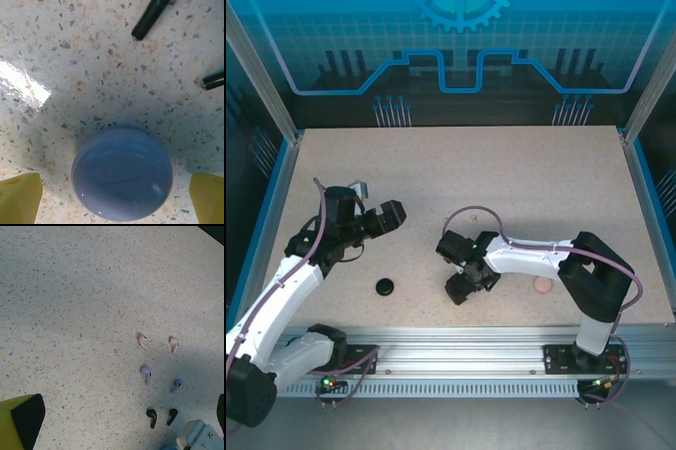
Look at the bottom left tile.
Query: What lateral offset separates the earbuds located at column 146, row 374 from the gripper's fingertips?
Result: right: 27 millimetres
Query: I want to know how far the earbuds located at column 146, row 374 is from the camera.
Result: 324 millimetres
